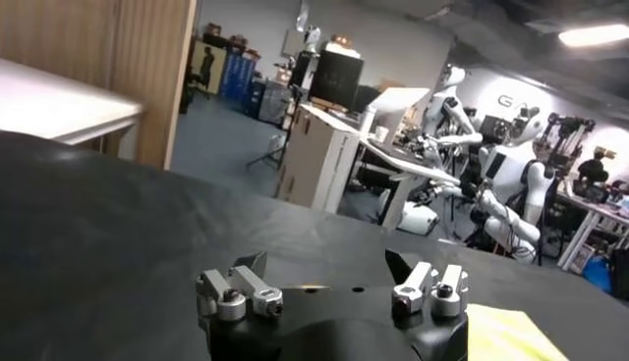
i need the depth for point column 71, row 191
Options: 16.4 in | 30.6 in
16.4 in

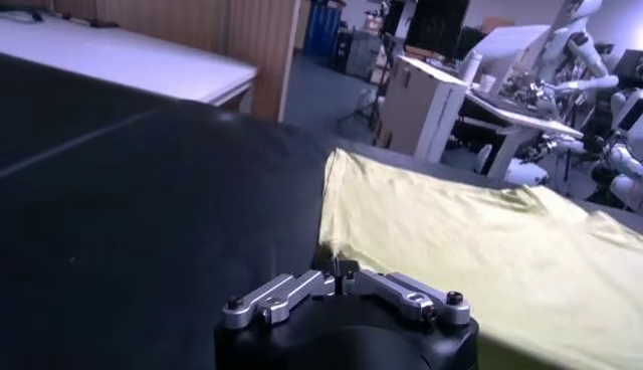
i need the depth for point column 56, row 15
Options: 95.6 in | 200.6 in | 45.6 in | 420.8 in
45.6 in

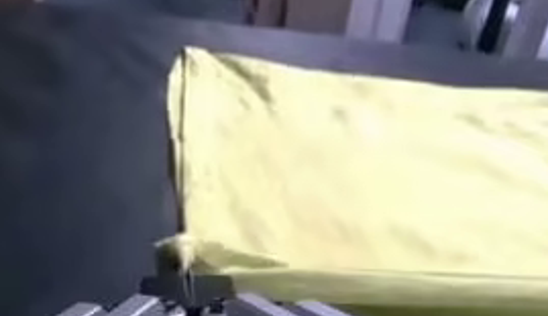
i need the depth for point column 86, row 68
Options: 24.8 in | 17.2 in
17.2 in

